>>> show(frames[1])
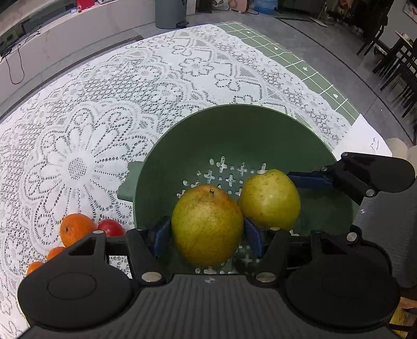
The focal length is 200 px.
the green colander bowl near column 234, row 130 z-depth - 21.0 cm
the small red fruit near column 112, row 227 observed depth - 17.9 cm
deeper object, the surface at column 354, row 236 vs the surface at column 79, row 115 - the surface at column 79, row 115
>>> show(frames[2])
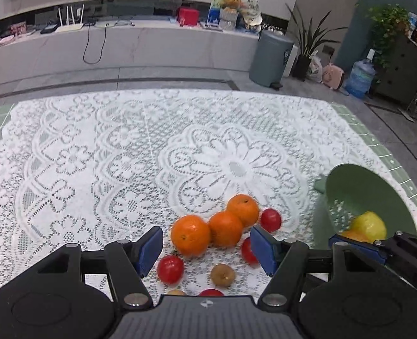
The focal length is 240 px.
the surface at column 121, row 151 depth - 37.4 cm
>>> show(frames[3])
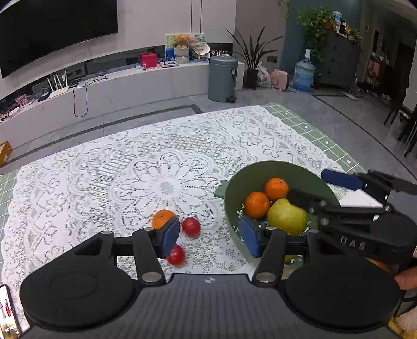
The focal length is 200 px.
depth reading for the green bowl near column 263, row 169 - 34.2 cm
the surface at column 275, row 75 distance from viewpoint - 203.7 cm
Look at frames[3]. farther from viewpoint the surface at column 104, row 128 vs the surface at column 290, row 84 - the surface at column 290, row 84
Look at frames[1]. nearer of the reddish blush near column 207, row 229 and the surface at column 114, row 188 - the reddish blush near column 207, row 229
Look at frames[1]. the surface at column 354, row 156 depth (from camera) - 14.4 cm
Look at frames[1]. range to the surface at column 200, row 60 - 34.9 cm
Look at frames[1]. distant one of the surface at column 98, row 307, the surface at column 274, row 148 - the surface at column 274, row 148
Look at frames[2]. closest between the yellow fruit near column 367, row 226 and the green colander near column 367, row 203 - the yellow fruit
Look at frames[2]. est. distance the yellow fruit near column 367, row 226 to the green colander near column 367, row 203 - 8.7 cm
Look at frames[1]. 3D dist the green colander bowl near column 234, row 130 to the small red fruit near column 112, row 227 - 16.8 cm
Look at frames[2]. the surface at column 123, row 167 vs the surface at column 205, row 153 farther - the surface at column 205, row 153
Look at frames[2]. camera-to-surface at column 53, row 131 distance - 37.6 cm
